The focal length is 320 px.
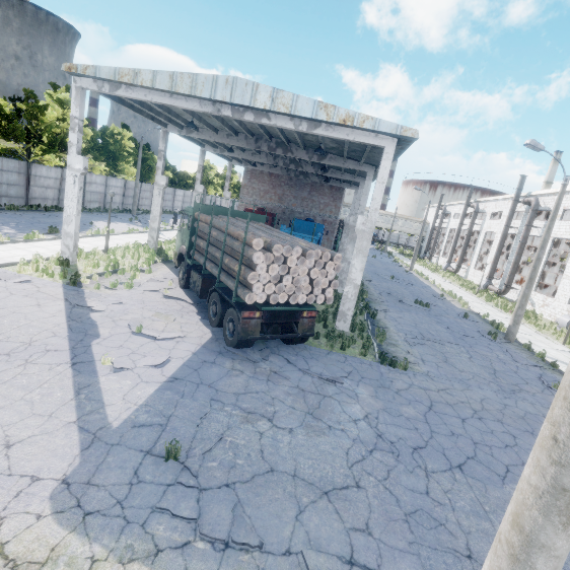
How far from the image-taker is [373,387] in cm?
961

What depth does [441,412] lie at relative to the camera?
9.03 meters

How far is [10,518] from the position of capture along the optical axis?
444cm

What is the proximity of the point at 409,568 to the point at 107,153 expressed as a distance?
45.8 metres

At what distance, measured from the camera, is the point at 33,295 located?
1118 centimetres

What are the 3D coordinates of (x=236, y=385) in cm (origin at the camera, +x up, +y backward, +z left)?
(-253, -834, 120)

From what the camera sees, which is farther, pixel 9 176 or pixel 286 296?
pixel 9 176

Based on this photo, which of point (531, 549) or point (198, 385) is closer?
point (531, 549)

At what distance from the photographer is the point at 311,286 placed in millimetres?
10211

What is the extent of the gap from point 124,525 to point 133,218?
34.8m

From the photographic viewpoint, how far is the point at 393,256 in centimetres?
5551

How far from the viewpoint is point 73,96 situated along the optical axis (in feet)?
44.7

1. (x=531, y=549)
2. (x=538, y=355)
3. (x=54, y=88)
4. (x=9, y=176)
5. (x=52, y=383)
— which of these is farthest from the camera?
(x=54, y=88)

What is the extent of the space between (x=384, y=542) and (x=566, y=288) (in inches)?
1173

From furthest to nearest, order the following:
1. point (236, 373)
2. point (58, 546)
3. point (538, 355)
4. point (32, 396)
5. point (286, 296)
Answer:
1. point (538, 355)
2. point (286, 296)
3. point (236, 373)
4. point (32, 396)
5. point (58, 546)

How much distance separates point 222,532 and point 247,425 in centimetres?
235

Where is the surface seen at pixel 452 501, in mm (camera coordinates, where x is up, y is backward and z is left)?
(-3993, -6058, -3116)

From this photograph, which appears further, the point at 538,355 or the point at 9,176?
the point at 9,176

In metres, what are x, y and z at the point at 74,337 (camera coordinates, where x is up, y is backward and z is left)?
(-1.40, -9.10, 5.70)

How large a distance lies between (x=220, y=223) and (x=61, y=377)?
599 cm

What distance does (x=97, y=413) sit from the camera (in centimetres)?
653

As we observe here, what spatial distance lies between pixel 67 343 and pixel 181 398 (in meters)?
3.72

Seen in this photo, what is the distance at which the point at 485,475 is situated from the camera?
691cm
